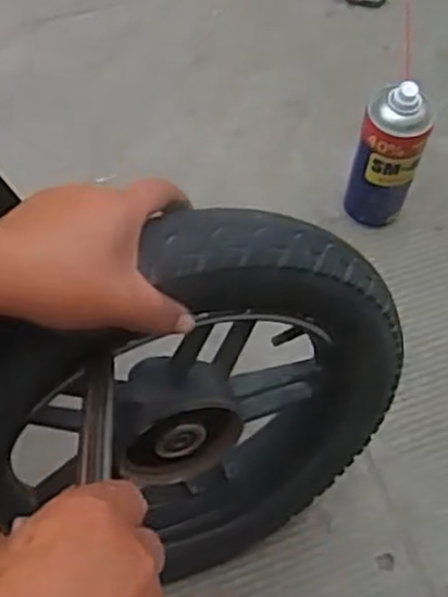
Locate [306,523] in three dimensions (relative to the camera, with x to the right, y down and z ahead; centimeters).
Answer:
(7.2, 19.7, 73.3)

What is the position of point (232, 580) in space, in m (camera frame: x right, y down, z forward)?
(0.007, 0.239, 0.712)

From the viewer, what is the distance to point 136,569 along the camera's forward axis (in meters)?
0.300

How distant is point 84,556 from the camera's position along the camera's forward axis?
0.294m

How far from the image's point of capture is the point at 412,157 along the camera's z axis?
77.5 cm

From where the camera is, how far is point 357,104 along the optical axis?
37.22 inches

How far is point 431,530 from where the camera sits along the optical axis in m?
0.734

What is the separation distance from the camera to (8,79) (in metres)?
0.990

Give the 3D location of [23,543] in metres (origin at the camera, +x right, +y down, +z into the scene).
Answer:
(-0.069, 0.084, 0.288)

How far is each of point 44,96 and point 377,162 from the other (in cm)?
43.7

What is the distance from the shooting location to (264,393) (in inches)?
25.25

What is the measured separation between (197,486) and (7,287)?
35.6 centimetres

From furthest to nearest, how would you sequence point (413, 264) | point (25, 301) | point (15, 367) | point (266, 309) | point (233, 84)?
point (233, 84), point (413, 264), point (266, 309), point (15, 367), point (25, 301)

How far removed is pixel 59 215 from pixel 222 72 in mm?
630

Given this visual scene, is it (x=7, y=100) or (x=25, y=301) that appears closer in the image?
(x=25, y=301)

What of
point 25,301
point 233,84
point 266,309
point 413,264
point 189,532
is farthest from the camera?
point 233,84

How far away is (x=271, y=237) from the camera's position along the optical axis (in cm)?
47.6

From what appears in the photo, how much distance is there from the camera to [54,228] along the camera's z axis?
0.404m

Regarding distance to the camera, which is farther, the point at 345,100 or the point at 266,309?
the point at 345,100

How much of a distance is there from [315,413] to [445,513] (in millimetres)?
182

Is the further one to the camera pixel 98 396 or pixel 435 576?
pixel 435 576

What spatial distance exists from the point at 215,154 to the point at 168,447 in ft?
1.503

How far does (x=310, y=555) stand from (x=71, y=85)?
616 millimetres
